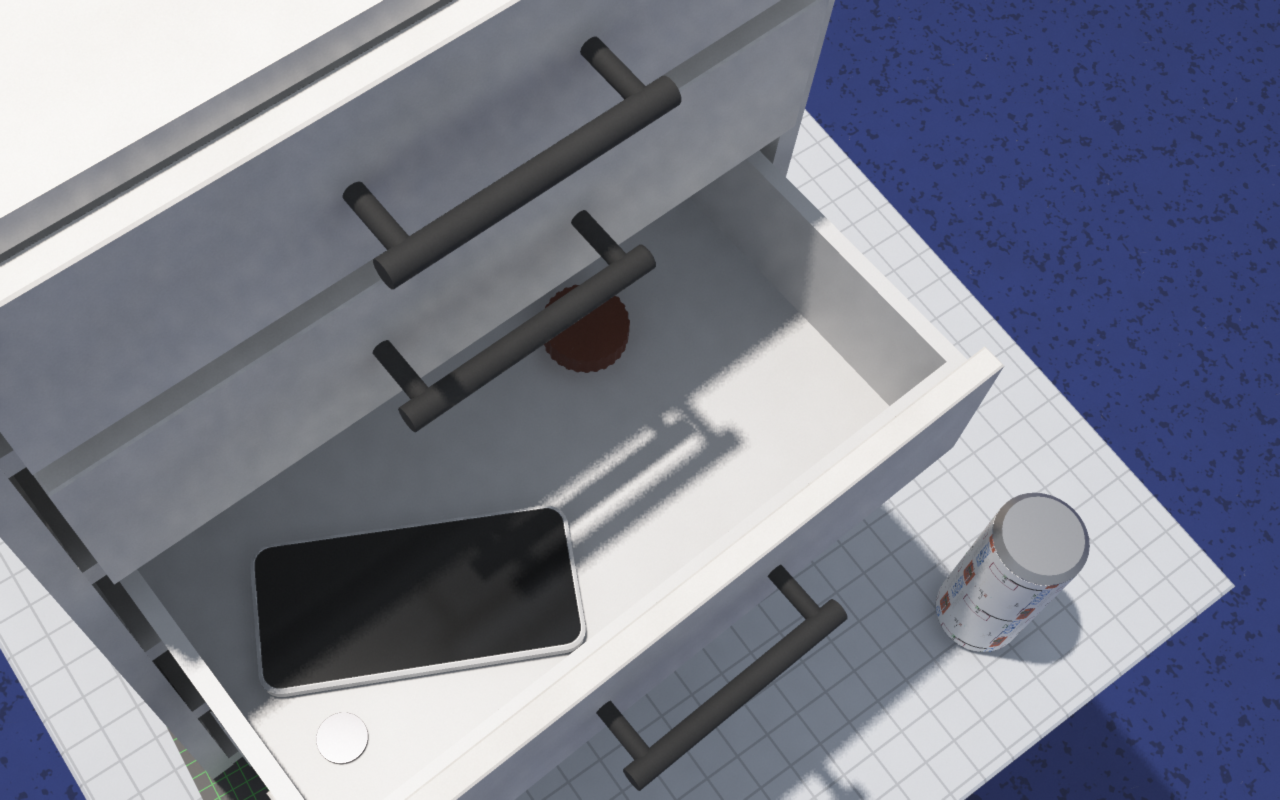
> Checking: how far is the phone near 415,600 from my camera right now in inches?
26in.
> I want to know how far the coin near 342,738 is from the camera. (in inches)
26in.
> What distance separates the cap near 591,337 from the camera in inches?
29in.
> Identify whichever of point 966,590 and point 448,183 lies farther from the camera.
Point 966,590.
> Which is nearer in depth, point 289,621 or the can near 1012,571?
Point 289,621.
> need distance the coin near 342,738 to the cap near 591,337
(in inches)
9in.
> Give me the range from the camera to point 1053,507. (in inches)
32in.
